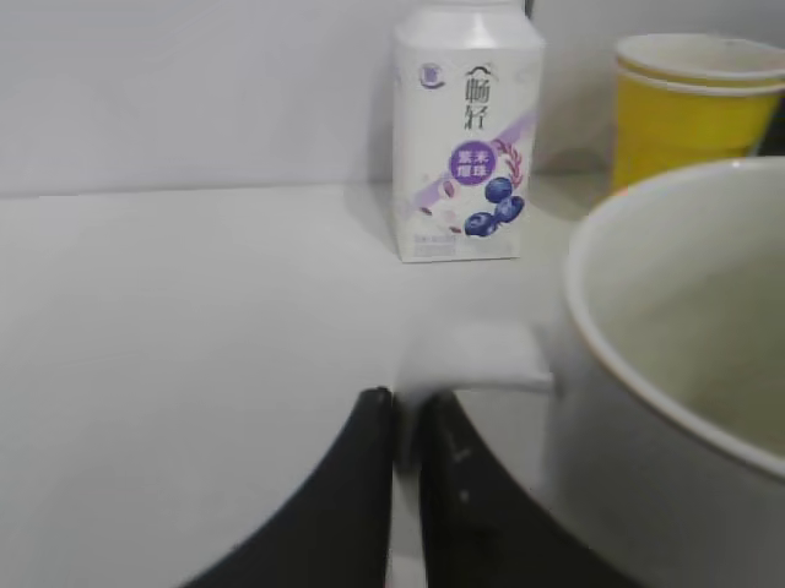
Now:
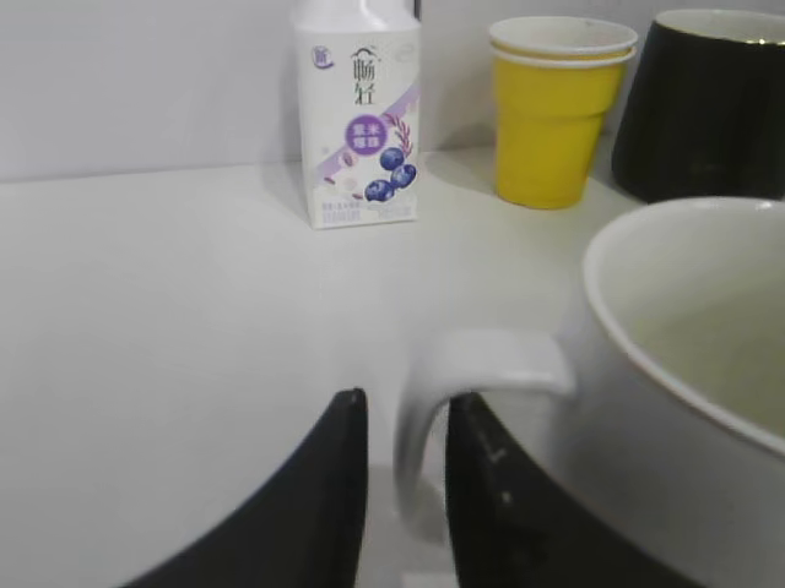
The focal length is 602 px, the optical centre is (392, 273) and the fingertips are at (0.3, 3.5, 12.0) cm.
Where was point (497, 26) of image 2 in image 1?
[626, 43]
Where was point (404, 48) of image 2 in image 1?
[524, 68]
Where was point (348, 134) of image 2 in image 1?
[453, 161]
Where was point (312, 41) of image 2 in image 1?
[421, 57]
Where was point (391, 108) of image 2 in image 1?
[504, 134]
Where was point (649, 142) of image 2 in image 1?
out of view
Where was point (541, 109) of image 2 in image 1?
[673, 141]
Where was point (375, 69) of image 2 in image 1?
[491, 90]
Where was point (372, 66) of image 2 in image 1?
[487, 87]
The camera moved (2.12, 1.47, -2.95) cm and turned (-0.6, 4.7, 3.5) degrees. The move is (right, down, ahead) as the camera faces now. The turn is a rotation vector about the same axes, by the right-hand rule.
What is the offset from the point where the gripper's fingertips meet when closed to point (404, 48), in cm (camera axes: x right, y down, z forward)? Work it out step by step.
In image 1: (524, 68)
Lens distortion: small
With the camera's turn undone = (524, 68) rotated by (0.6, -4.7, -3.5) degrees = (461, 58)
Shift in x = 461 - 404 = 57 px
Pixels from centre = 461 - 392 = 69 px
Depth = (focal length * move right - pixels from centre * move ahead) / shift = (602 * 2.12 - 69 * (-2.95)) / 57 = (1276.24 - (-203.55)) / 57 = 1479.79 / 57 = 26.0 cm
Right of the camera = (x - centre x) * depth / focal length = (404 - 392) * 26.0 / 602 = 0.5 cm
Down from the camera = (y - centre y) * depth / focal length = (48 - 273) * 26.0 / 602 = -9.7 cm
From the fingertips = (right, down, depth) - fingertips = (0.5, -9.7, 26.0) - (0.3, 3.5, 12.0) = (0.2, -13.2, 14.0) cm
If I closed now, would that point be between the fingertips? no
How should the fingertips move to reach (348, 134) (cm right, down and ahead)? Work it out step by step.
In image 1: (453, 161)
Lens distortion: small
With the camera's turn undone = (453, 161) rotated by (0.6, -4.7, -3.5) degrees = (396, 153)
Shift in x = 396 - 348 = 48 px
Pixels from centre = 396 - 392 = 4 px
Depth = (focal length * move right - pixels from centre * move ahead) / shift = (602 * 2.12 - 4 * (-2.95)) / 48 = (1276.24 - (-11.8)) / 48 = 1288.04 / 48 = 26.8 cm
Right of the camera = (x - centre x) * depth / focal length = (348 - 392) * 26.8 / 602 = -2.0 cm
Down from the camera = (y - centre y) * depth / focal length = (134 - 273) * 26.8 / 602 = -6.2 cm
From the fingertips = (right, down, depth) - fingertips = (-2.0, -6.2, 26.8) - (0.3, 3.5, 12.0) = (-2.3, -9.7, 14.8) cm
If I closed now, would that point be between the fingertips? no
